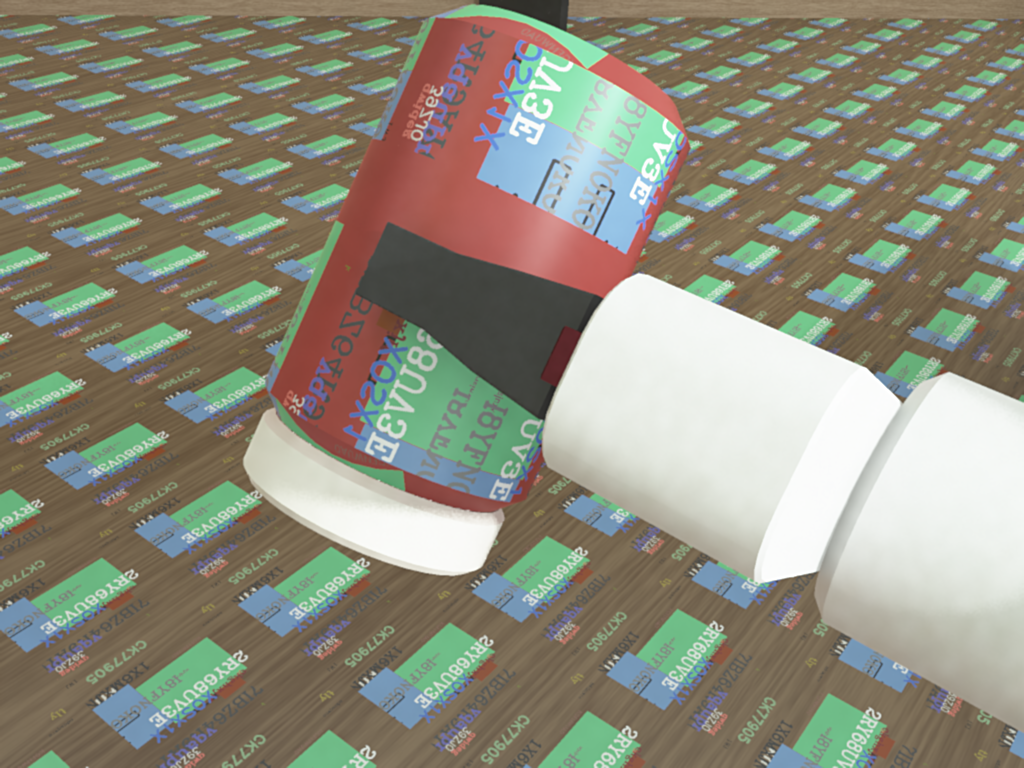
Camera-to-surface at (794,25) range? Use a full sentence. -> The camera is separated from the surface at (794,25) by 324.1cm.
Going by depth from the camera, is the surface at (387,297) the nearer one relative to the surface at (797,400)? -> No
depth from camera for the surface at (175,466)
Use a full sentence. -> From where the picture was taken, the surface at (175,466) is about 134.5cm away.
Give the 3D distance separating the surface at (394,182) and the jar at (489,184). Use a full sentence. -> From the surface at (394,182) to the jar at (489,184) it is 2.0cm.
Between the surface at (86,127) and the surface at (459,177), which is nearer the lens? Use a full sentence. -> Between the surface at (459,177) and the surface at (86,127), the one more in the foreground is the surface at (459,177).
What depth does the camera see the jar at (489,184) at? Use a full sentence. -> The estimated depth of the jar at (489,184) from the camera is 20.1cm.
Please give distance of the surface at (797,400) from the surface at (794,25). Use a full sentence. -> The surface at (797,400) and the surface at (794,25) are 340.4cm apart.
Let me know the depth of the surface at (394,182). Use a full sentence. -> Measured from the camera, the surface at (394,182) is 20.8cm away.
